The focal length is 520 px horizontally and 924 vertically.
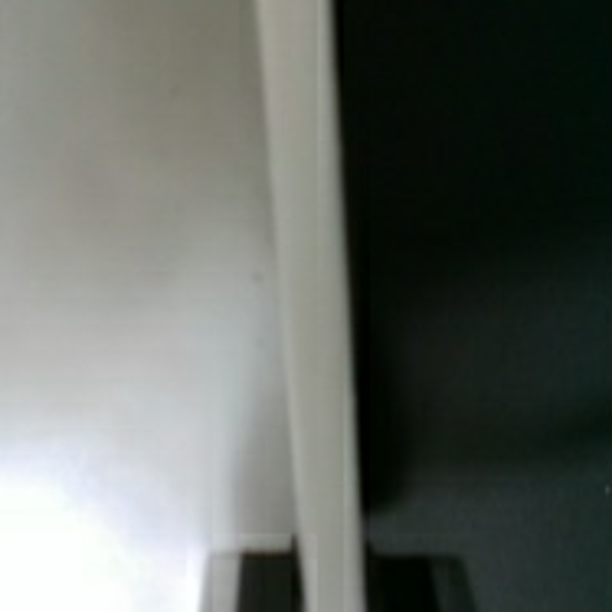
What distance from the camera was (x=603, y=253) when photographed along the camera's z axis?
0.307 ft

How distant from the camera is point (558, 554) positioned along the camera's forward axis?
0.104 m

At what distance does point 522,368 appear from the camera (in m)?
0.096

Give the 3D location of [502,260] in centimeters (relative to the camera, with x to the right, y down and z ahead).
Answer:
(3.5, -0.5, 9.2)

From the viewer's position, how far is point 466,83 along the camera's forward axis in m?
0.086

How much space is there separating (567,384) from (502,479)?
15mm

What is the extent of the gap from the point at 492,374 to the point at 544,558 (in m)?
0.026

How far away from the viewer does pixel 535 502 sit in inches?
4.00

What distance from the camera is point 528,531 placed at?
0.337 ft

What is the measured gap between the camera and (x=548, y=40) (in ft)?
0.281

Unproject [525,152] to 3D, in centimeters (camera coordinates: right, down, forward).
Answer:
(3.7, -1.5, 8.9)

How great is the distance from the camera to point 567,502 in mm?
102

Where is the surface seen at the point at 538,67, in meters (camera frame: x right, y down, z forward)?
(0.038, -0.022, 0.086)

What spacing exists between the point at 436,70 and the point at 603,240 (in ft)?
0.118

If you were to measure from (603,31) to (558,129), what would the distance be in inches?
0.43

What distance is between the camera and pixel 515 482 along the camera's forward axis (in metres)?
0.100

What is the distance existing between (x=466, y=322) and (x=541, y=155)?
0.79 inches

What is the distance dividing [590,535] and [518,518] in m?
0.016
